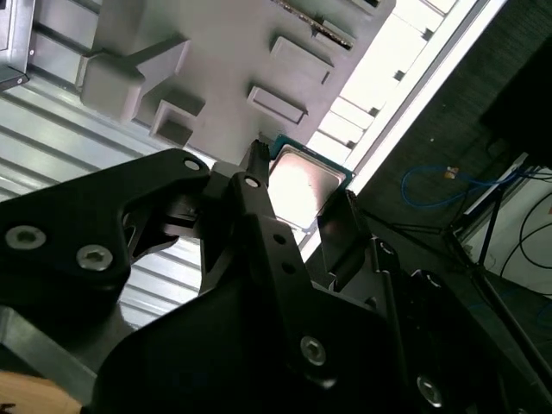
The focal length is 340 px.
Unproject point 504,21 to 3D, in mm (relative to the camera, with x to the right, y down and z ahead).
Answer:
(692, -554, 1021)

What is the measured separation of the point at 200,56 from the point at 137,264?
28.1 cm

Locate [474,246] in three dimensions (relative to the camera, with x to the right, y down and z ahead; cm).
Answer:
(76.5, 15.8, 129.7)

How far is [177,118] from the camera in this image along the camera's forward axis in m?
0.335

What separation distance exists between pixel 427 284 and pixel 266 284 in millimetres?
64

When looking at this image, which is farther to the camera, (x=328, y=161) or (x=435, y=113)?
(x=435, y=113)

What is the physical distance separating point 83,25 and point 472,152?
51.58 inches

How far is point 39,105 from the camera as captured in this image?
1.116 feet

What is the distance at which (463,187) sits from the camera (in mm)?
1330

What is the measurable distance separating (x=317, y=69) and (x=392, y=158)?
3.450 ft

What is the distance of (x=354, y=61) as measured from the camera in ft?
1.001

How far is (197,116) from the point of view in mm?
304

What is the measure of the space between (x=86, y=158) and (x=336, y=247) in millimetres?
335

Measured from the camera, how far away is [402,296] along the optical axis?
0.303 ft

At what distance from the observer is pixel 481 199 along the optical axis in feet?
3.559

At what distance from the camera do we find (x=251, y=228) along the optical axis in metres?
0.088

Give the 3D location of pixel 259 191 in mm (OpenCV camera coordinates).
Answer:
(-5, -4, 109)

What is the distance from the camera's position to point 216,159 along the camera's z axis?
0.368m

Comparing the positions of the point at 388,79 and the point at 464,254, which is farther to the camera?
the point at 464,254

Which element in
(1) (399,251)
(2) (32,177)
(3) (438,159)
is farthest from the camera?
(1) (399,251)

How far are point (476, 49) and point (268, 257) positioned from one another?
1.276 meters

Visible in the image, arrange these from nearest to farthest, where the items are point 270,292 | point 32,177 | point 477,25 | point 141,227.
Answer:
point 270,292, point 141,227, point 477,25, point 32,177
